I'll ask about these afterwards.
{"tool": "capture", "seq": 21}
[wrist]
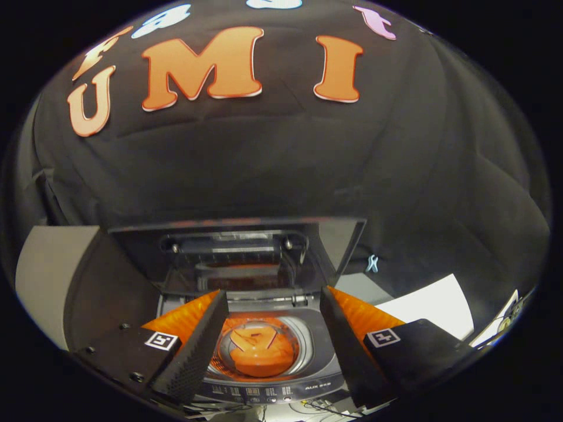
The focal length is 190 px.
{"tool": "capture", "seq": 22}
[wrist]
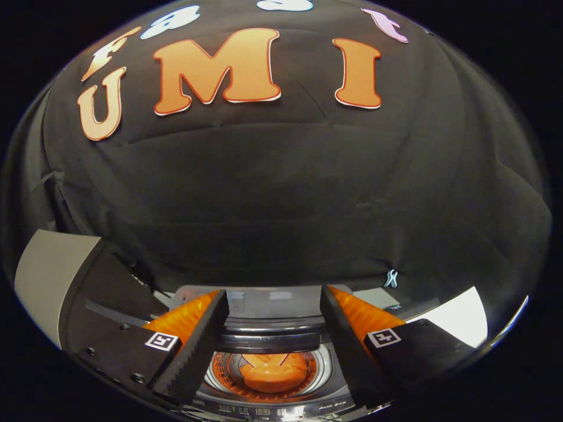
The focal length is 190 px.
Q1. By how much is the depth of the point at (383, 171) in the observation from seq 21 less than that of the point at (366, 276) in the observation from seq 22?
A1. 14.1 in

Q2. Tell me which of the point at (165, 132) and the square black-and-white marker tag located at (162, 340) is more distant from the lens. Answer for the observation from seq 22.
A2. The point at (165, 132)

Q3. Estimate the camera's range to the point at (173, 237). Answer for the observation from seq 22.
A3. Approximately 30.5 in

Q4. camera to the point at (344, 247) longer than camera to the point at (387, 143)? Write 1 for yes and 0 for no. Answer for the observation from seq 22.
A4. 1

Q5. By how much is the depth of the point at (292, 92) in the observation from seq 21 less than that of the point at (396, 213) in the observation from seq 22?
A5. 10.7 in

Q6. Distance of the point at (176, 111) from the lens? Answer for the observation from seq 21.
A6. Approximately 17.8 in

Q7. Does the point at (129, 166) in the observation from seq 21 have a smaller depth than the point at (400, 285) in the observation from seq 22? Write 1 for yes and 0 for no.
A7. 1

